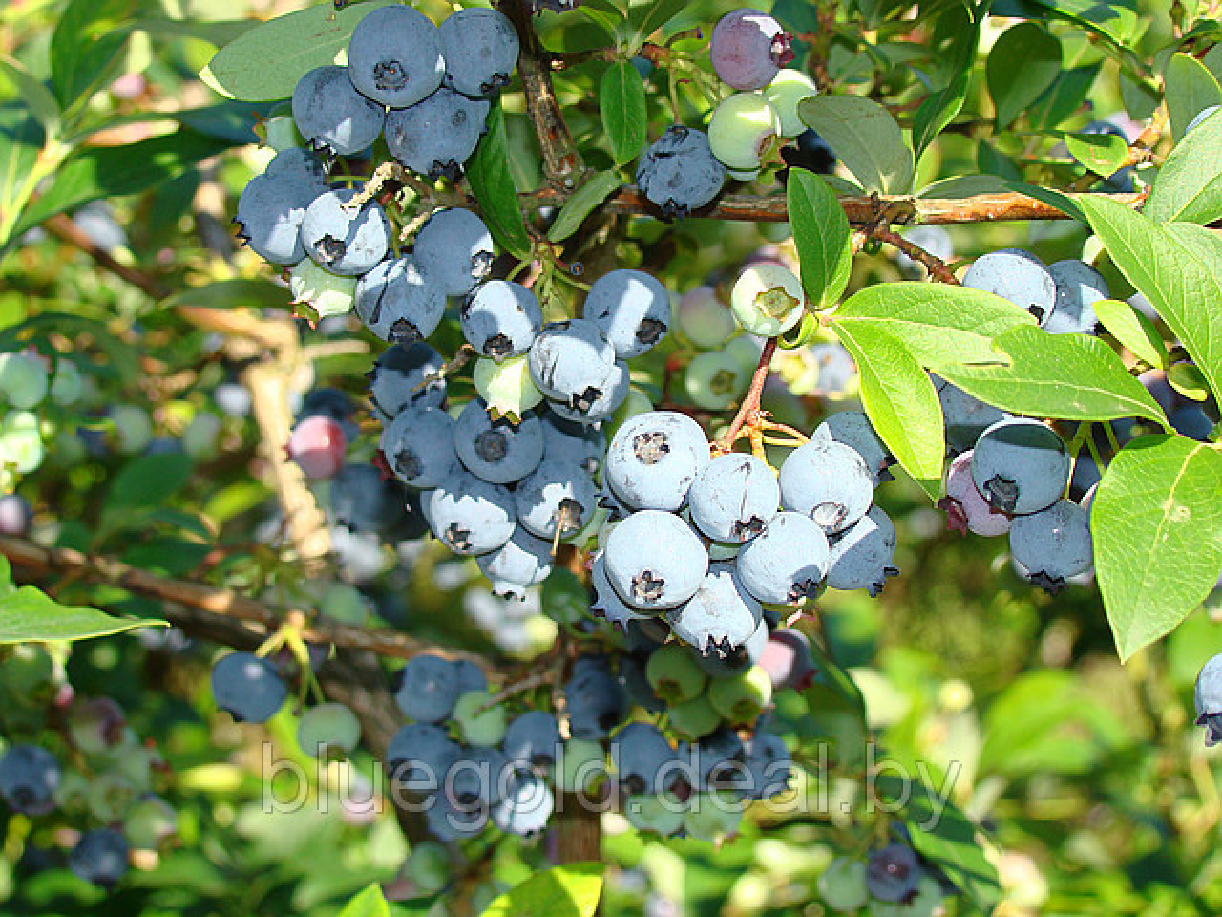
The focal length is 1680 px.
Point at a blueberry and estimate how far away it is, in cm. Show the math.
Pixel: (436, 132)
Edges: (390, 153), (487, 111)
Apparent span = √((487 - 390)² + (153 - 111)²) = 106 px
Actual span ≈ 1.7 cm
Distance from the camera = focal length · actual span / apparent span = 1680 · 1.7 / 106 = 26.9 cm
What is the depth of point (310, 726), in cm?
36.6
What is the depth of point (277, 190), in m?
0.271
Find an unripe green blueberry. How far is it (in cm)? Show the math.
Pixel: (743, 130)
Edges: (728, 167), (757, 92)
Apparent span = √((757 - 728)² + (167 - 92)²) = 80 px
Actual span ≈ 1.3 cm
Distance from the camera = focal length · actual span / apparent span = 1680 · 1.3 / 80 = 27.3 cm
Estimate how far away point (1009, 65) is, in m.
0.336
